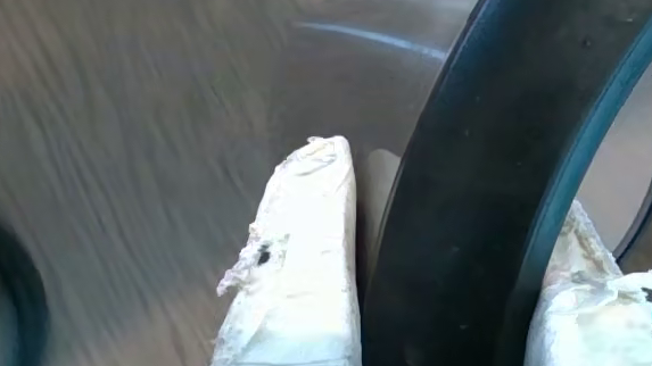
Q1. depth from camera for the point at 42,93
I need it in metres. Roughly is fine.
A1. 0.56

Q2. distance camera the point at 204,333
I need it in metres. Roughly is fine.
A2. 0.61

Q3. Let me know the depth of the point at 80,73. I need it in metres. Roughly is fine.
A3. 0.57

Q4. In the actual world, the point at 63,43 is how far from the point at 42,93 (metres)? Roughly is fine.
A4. 0.04

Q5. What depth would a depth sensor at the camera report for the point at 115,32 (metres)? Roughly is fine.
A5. 0.57

